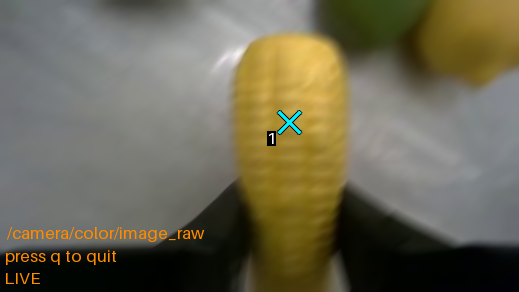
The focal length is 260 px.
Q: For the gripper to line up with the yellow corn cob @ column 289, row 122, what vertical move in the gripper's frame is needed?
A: Up by 36 millimetres
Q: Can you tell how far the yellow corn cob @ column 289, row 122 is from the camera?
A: 77 millimetres
